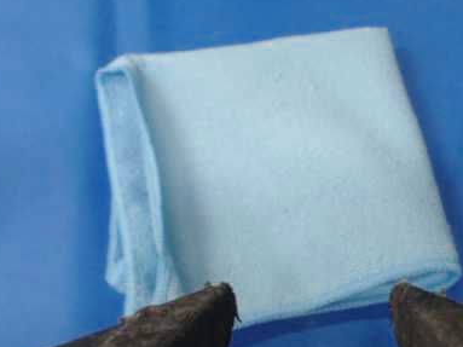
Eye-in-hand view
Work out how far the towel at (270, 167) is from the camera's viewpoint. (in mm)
About 351 mm.
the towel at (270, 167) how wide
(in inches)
About 5.5 in.
